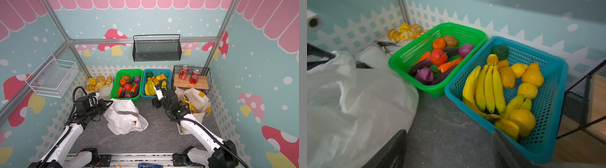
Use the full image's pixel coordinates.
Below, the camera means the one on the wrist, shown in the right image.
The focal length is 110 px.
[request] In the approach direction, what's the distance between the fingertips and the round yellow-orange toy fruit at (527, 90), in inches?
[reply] About 9.4 inches.
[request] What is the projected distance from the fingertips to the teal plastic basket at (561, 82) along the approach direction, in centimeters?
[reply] 20.8 centimeters or so.
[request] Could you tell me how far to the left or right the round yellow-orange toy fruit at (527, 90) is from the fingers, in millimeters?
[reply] Estimate: 264 millimeters to the right.
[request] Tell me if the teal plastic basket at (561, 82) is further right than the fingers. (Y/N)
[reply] Y
